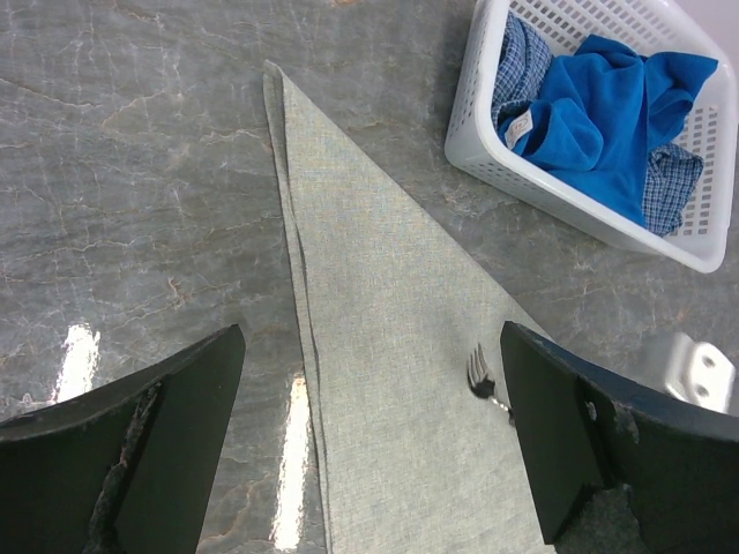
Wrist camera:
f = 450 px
What distance is pixel (304, 414) from the camera at?
Options: 21.7 centimetres | 36.5 centimetres
Answer: 36.5 centimetres
20 centimetres — is pixel (550, 347) closer than that to the camera?
Options: Yes | No
Answer: Yes
What is the true 3D distance from pixel (550, 347) to pixel (348, 161)?
Options: 8.0 centimetres | 15.5 centimetres | 30.0 centimetres
Answer: 30.0 centimetres
Determine whether pixel (168, 514) or pixel (32, 395) is closer to the camera.
Options: pixel (168, 514) | pixel (32, 395)
Answer: pixel (168, 514)
Which is farther out, pixel (682, 522) or pixel (348, 161)?
Options: pixel (348, 161) | pixel (682, 522)
Answer: pixel (348, 161)
How far away does pixel (280, 178) sit from the point where this was shot?
Options: 79.4 centimetres | 36.8 centimetres | 54.1 centimetres | 25.1 centimetres
Answer: 36.8 centimetres
Using depth, how far is pixel (682, 522) from pixel (32, 395)?
Options: 34.5 centimetres | 59.6 centimetres | 11.6 centimetres | 20.0 centimetres
Answer: 34.5 centimetres
Report the point-to-point distance between pixel (304, 414) and pixel (168, 514).
Options: 27.5 centimetres | 49.0 centimetres | 87.2 centimetres
Answer: 27.5 centimetres
